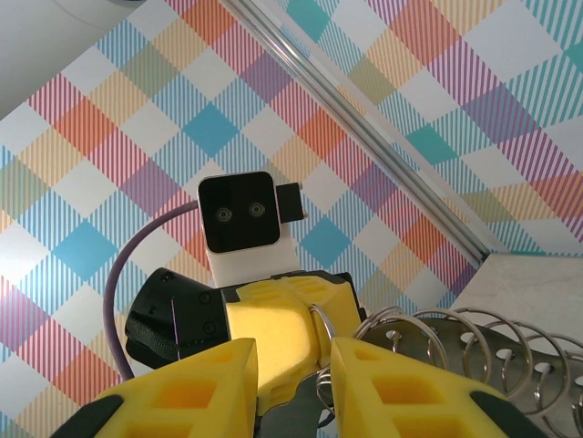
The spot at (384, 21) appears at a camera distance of 22.2 inches.
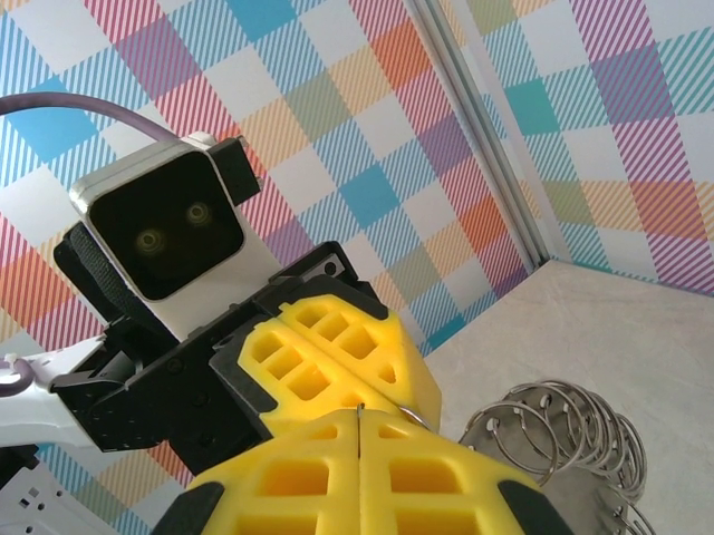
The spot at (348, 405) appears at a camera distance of 4.4 inches.
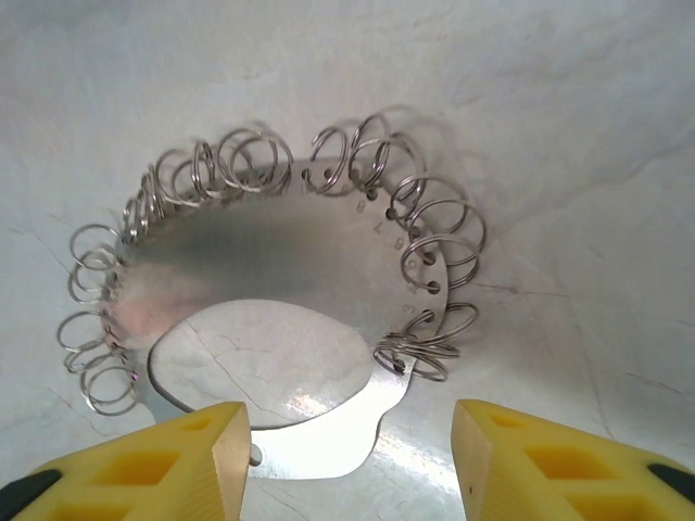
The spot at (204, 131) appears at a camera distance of 7.1 inches.
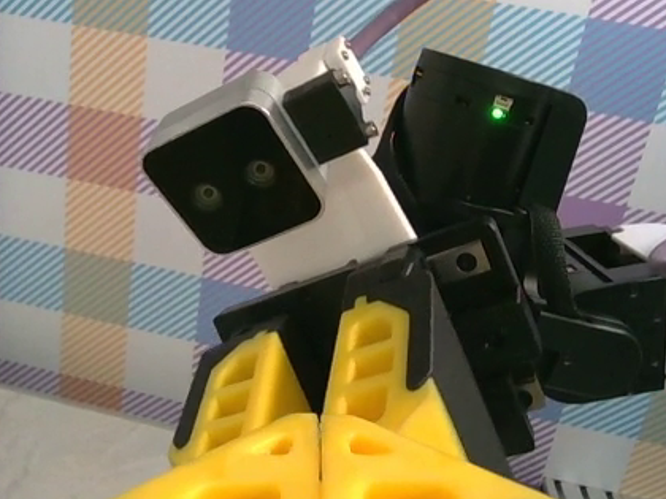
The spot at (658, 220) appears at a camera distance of 25.5 inches.
